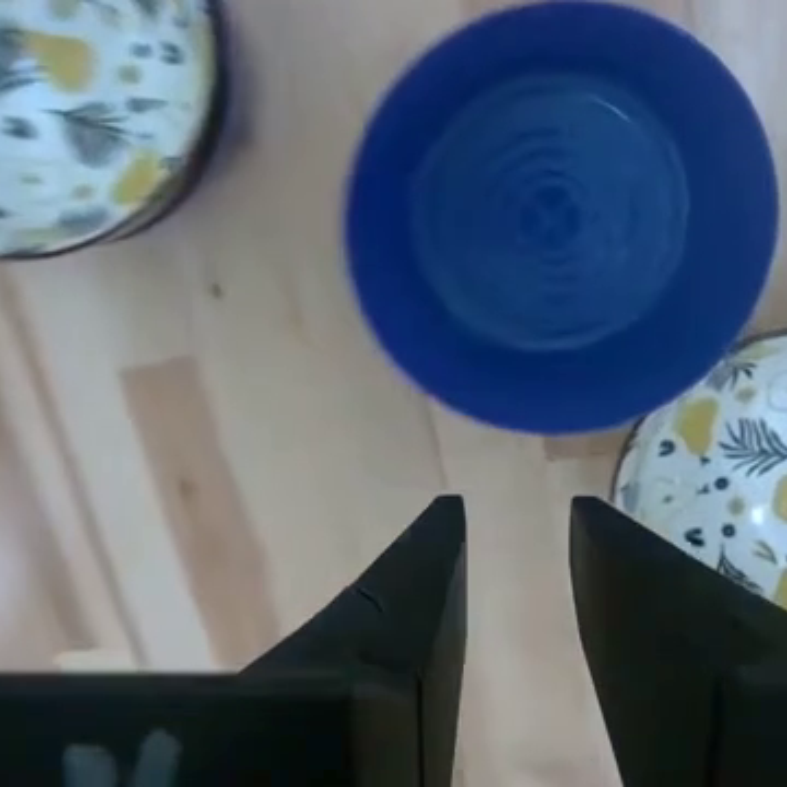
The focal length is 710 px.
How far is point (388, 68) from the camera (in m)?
0.261
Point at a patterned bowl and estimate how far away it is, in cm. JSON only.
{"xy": [20, 108], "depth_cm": 25.5}
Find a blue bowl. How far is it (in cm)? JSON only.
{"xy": [560, 221], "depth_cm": 23.6}
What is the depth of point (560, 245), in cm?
23.8
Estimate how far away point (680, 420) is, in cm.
26.5
